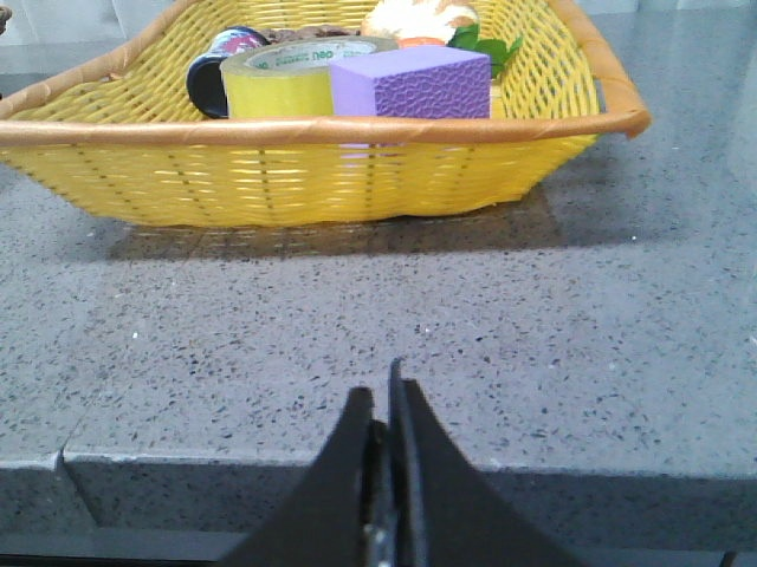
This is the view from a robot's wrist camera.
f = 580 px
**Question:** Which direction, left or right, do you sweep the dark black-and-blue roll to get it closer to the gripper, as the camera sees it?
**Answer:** right

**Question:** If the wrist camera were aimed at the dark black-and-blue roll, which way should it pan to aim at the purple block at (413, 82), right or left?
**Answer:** right

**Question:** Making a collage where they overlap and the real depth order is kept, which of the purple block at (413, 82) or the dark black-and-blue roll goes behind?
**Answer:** the dark black-and-blue roll

